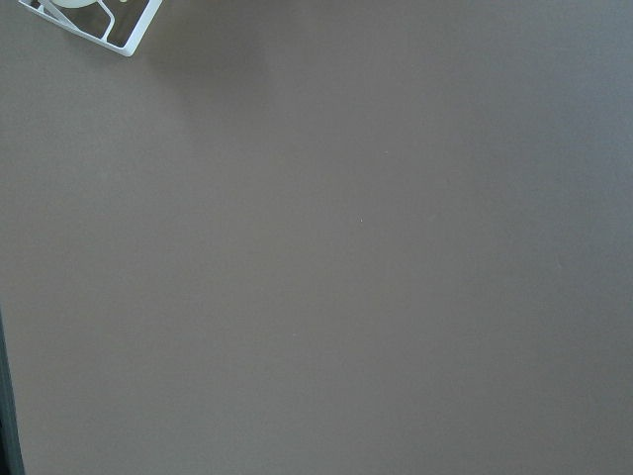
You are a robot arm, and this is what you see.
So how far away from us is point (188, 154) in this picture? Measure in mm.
423 mm
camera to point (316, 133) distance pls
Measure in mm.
412 mm
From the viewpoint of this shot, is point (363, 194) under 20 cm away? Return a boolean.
false
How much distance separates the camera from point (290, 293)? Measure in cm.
39.7 cm
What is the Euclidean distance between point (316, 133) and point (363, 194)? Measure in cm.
7.1 cm
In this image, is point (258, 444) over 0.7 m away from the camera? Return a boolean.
false
